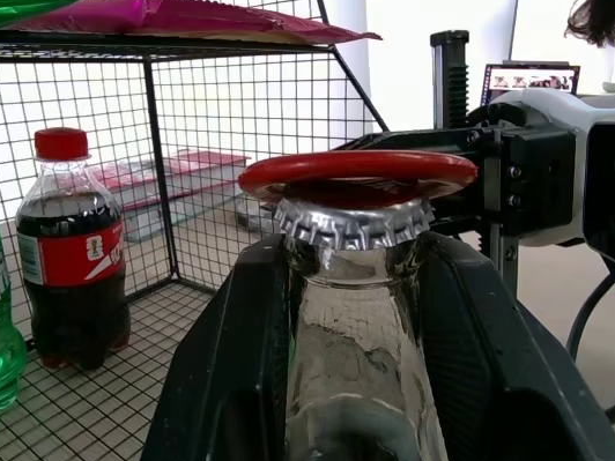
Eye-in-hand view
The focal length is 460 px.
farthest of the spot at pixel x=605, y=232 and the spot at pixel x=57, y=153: the spot at pixel x=57, y=153
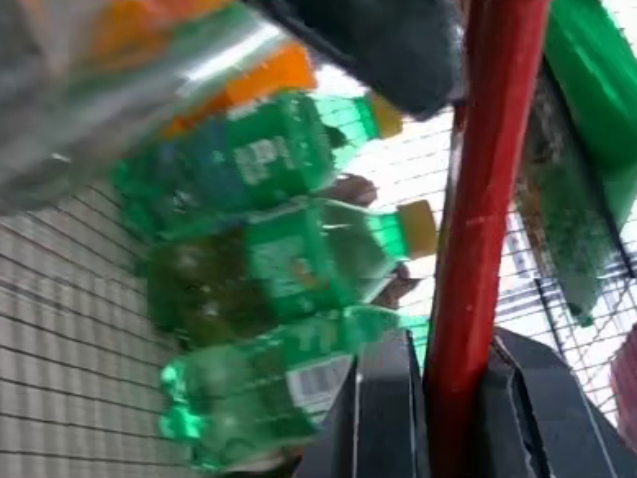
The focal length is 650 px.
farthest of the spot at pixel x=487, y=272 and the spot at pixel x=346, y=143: the spot at pixel x=346, y=143
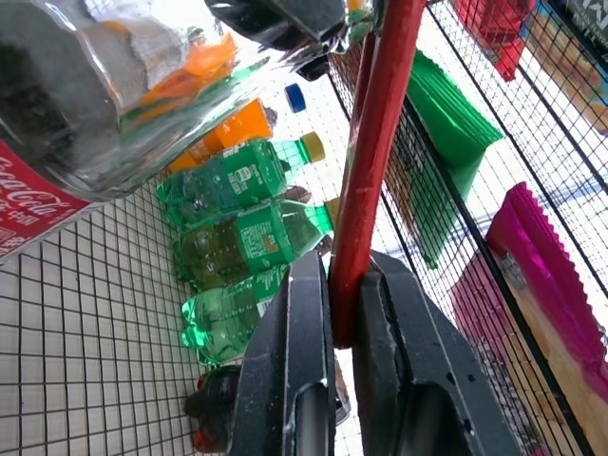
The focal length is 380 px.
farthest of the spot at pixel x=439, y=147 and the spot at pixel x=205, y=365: the spot at pixel x=205, y=365
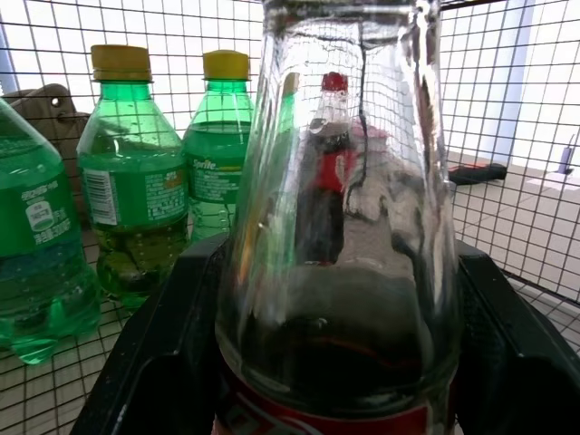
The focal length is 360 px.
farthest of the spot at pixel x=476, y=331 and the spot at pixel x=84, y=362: the spot at pixel x=84, y=362
